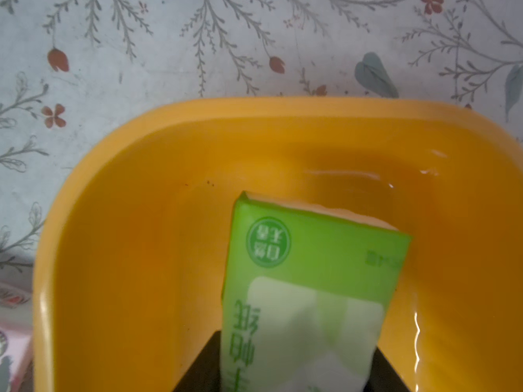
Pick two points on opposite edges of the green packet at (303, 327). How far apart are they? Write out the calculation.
Actual size ≈ 4.2 cm
Edges: (223, 313), (377, 340)
Size in pixels = √((377 − 223)² + (340 − 313)²) = 156 px
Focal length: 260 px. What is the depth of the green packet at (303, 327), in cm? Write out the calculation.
Depth = focal length × actual size / size in pixels = 260 × 4.2 / 156 = 7.0 cm
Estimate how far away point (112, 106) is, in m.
0.137
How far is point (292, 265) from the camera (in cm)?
6.9
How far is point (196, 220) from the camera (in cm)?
13.9
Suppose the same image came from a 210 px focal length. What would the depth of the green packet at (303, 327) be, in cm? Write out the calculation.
Depth = focal length × actual size / size in pixels = 210 × 4.2 / 156 = 5.7 cm
